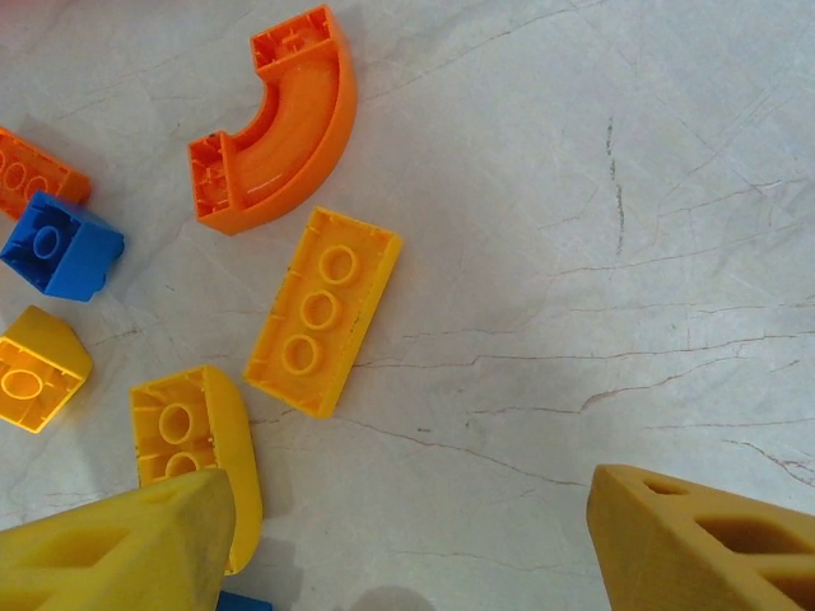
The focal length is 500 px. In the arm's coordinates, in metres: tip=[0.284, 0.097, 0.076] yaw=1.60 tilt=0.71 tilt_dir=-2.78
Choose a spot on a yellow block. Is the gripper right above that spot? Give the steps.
Yellow block: at (344, 261)
Going straight down, the gripper lands at: (466, 461)
Gap right in the image ≈ -0.037 m
Gap up in the image ≈ 0.065 m
Image right, in the arm's axes = (cos(yaw), sin(yaw)) = (cos(1.60), sin(1.60)) = (-0.029, 1.000)
Image up, in the arm's axes = (-sin(yaw), cos(yaw)) = (-1.000, -0.029)
Move = gap right · image right + gap up · image up = -0.037 · (-0.029, 1.000) + 0.065 · (-1.000, -0.029) = (-0.064, -0.039) m
New position = tip + move = (0.284, 0.097) + (-0.064, -0.039) = (0.220, 0.058) m
Distance to move = √((-0.064)² + (-0.039)²) = 0.075 m
Lined up (within 0.02 m)? 0.075 ≥ 0.02, so no
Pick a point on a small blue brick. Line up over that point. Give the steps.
Small blue brick: at (60, 247)
Going straight down, the gripper lands at: (466, 461)
Gap right in the image ≈ -0.150 m
Gap up in the image ≈ 0.078 m
Image right, in the arm's axes = (cos(yaw), sin(yaw)) = (cos(1.60), sin(1.60)) = (-0.029, 1.000)
Image up, in the arm's axes = (-sin(yaw), cos(yaw)) = (-1.000, -0.029)
Move = gap right · image right + gap up · image up = -0.150 · (-0.029, 1.000) + 0.078 · (-1.000, -0.029) = (-0.074, -0.152) m
New position = tip + move = (0.284, 0.097) + (-0.074, -0.152) = (0.210, -0.055) m
Distance to move = √((-0.074)² + (-0.152)²) = 0.169 m
Lined up before the move (within 0.02 m)? 0.169 ≥ 0.02, so no
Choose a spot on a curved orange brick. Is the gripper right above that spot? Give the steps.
Curved orange brick: at (259, 172)
Going straight down, the gripper lands at: (466, 461)
Gap right in the image ≈ -0.069 m
Gap up in the image ≈ 0.101 m
Image right, in the arm's axes = (cos(yaw), sin(yaw)) = (cos(1.60), sin(1.60)) = (-0.029, 1.000)
Image up, in the arm's axes = (-sin(yaw), cos(yaw)) = (-1.000, -0.029)
Move = gap right · image right + gap up · image up = -0.069 · (-0.029, 1.000) + 0.101 · (-1.000, -0.029) = (-0.099, -0.072) m
New position = tip + move = (0.284, 0.097) + (-0.099, -0.072) = (0.185, 0.025) m
Distance to move = √((-0.099)² + (-0.072)²) = 0.122 m
Lined up (within 0.02 m)? 0.122 ≥ 0.02, so no
